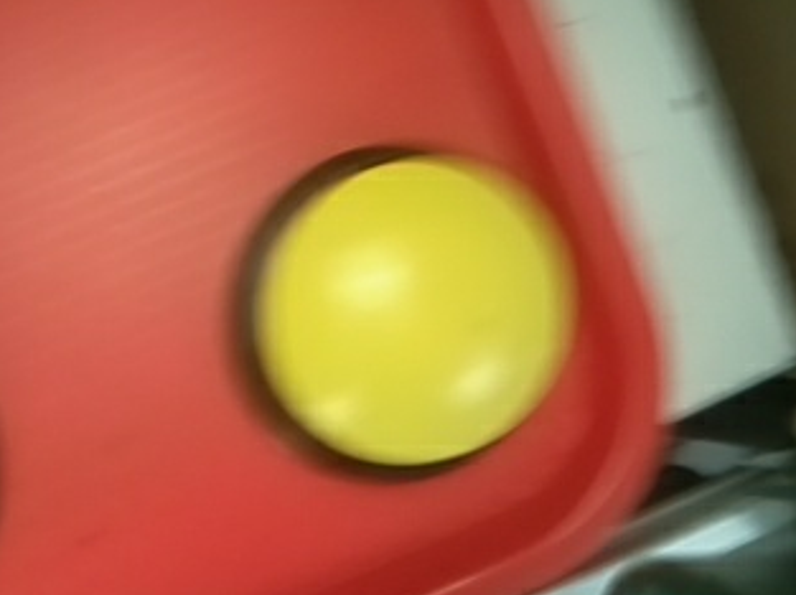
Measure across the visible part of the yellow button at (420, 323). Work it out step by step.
Actual size ≈ 6.9 cm
Opposite edges: (350, 175), (479, 449)
Size in the image = √((479 - 350)² + (449 - 175)²) = 303 px
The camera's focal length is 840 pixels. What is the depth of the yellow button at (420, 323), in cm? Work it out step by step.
Distance = focal length · actual size / size in the image = 840 · 6.9 / 303 = 19.1 cm
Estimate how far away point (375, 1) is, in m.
0.23
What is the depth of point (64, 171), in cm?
22.0
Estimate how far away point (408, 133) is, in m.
0.23
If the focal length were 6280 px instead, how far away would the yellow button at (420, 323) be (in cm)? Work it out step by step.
Distance = focal length · actual size / size in the image = 6280 · 6.9 / 303 = 143.0 cm
